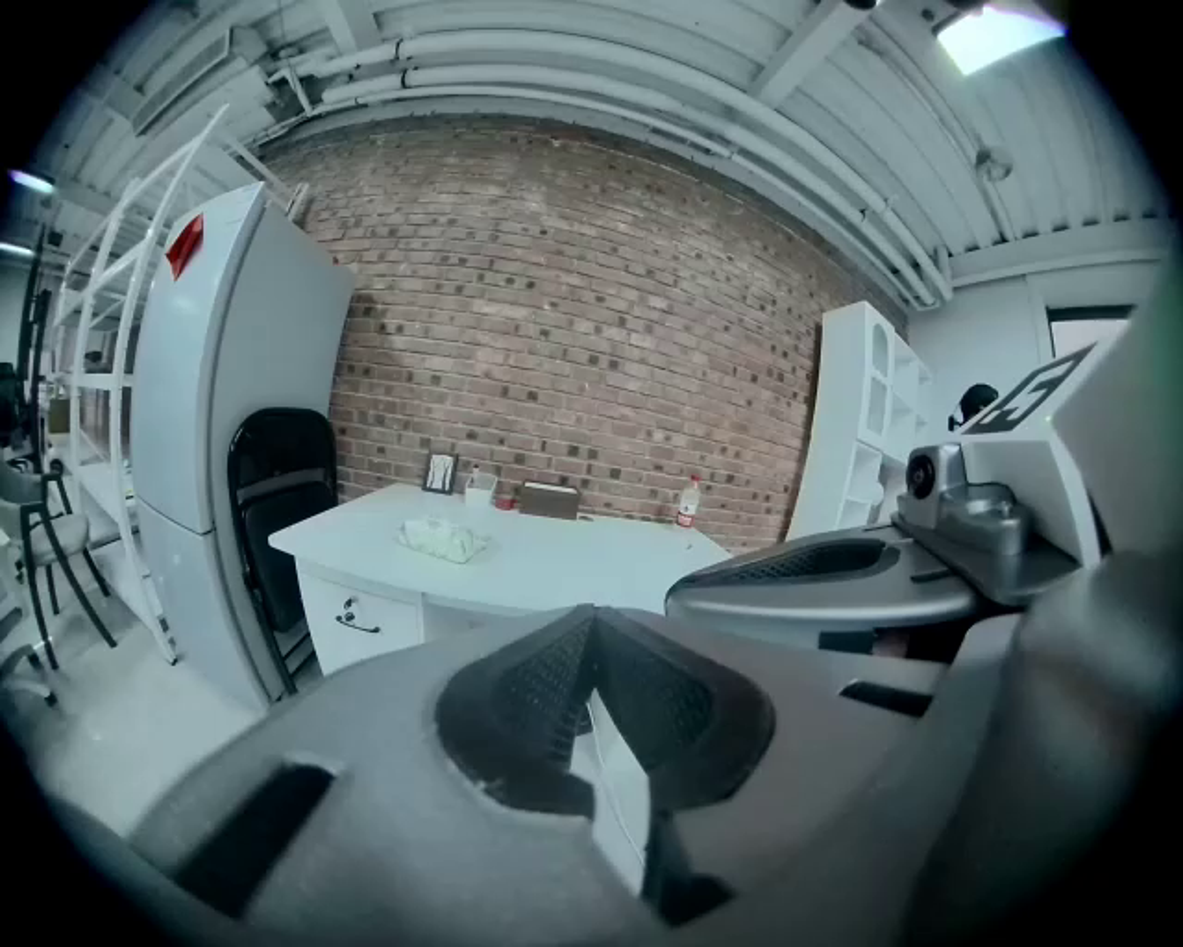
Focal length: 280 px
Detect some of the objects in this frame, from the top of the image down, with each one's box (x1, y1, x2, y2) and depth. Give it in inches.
plastic bottle: [677, 475, 701, 529], 38.4 in
brown box: [518, 481, 580, 520], 36.0 in

